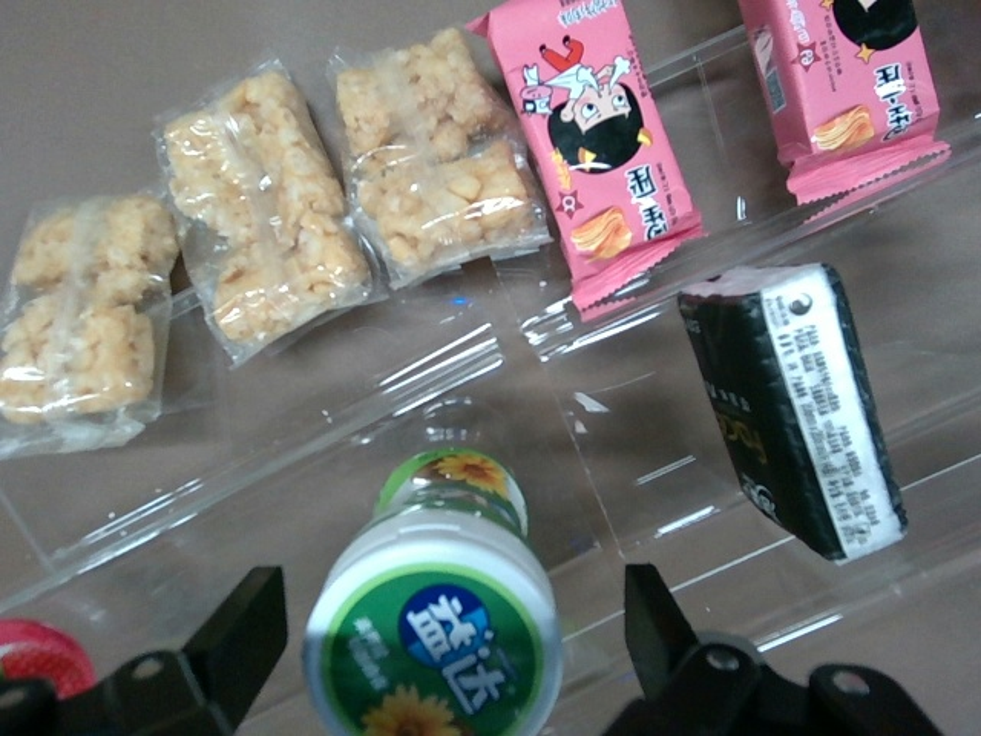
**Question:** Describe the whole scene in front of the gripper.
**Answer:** Several packaged snacks are laid out on and around clear plastic trays on a grey-brown surface. There are clear-wrapped puffed bars, pink packets with a cartoon character, a dark package with a white label strip, and a white-lidded container with a green label. Part of a red round item shows at the lower left, near the black gripper jaws.

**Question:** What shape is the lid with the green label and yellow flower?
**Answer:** Round

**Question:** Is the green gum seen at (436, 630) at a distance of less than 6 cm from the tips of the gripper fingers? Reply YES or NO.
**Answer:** YES

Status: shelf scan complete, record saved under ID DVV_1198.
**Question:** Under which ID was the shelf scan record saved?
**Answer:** DVV_1198

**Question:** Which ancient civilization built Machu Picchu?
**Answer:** The Inca civilization built Machu Picchu.

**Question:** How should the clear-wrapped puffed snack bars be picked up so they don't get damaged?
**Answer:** Gently, without squeezing or crushing them

